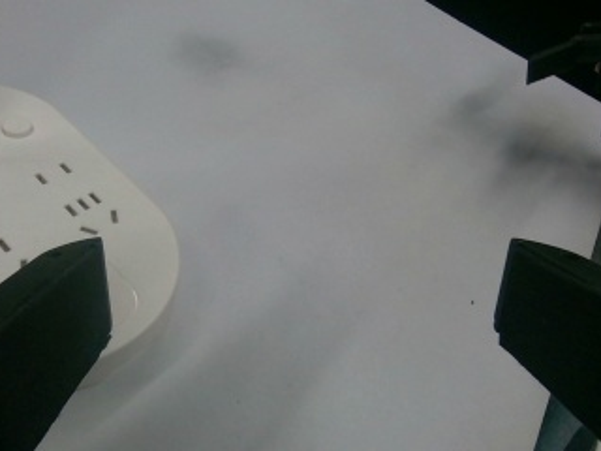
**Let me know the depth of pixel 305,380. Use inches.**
8.1in

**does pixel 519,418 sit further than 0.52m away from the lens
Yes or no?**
No

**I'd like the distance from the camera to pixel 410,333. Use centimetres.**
24.3cm

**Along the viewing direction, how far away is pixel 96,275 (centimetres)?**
8.0cm

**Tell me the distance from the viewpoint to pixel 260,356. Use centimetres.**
20.5cm

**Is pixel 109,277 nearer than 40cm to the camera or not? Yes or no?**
Yes

